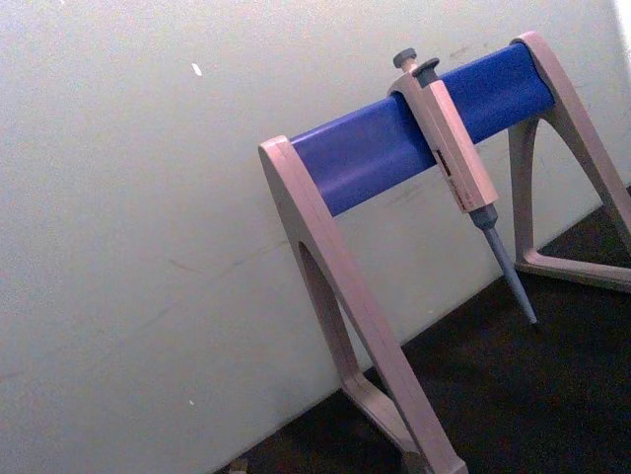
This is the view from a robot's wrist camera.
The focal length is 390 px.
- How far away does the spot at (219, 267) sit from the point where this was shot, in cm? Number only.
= 38.0
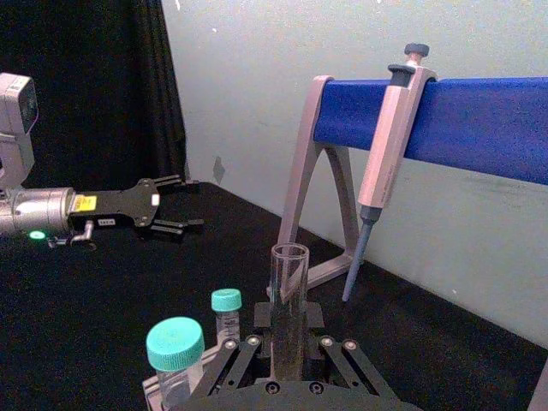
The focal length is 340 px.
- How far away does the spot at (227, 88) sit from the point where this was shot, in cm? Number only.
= 75.9
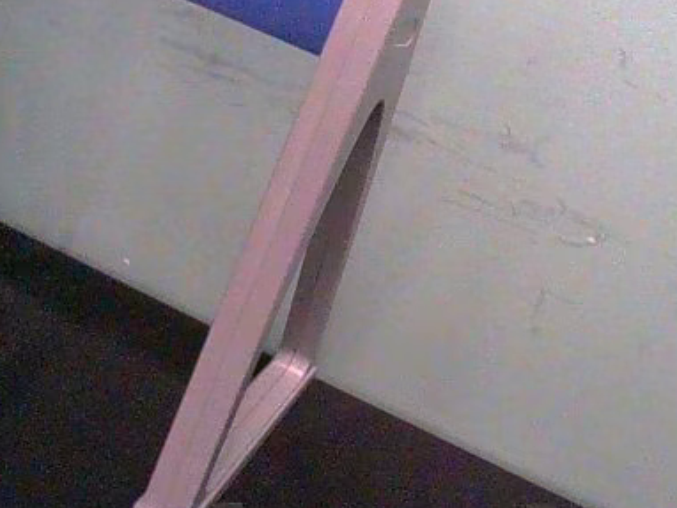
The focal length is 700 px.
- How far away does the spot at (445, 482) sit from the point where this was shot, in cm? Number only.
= 39.3
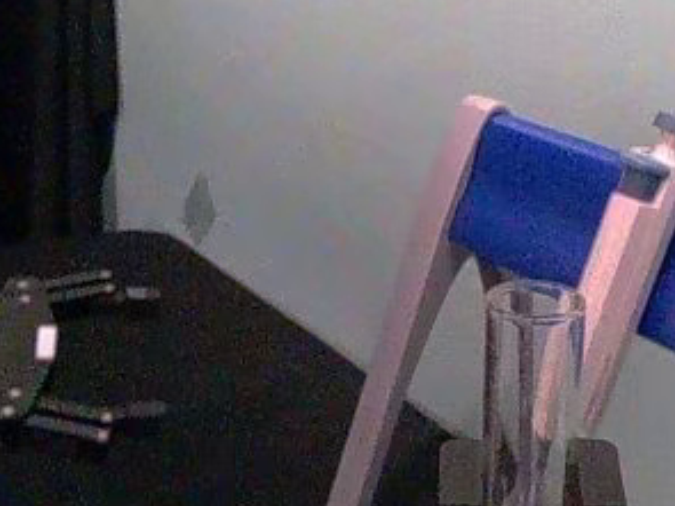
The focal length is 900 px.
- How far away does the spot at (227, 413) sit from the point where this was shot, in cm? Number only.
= 68.0
